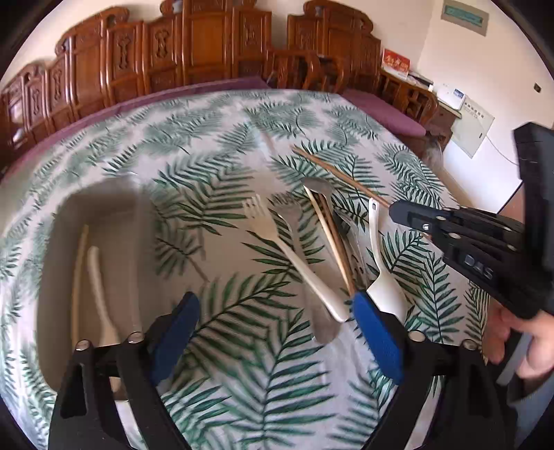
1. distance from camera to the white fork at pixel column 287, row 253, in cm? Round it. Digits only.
20
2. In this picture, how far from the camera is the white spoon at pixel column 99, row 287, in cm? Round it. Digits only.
15
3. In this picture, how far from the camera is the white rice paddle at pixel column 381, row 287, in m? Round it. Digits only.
0.17
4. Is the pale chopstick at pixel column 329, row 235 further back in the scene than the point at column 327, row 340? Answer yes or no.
yes
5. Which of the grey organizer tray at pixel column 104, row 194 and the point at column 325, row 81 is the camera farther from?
point at column 325, row 81
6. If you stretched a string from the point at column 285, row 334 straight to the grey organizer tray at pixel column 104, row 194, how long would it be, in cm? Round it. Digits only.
24
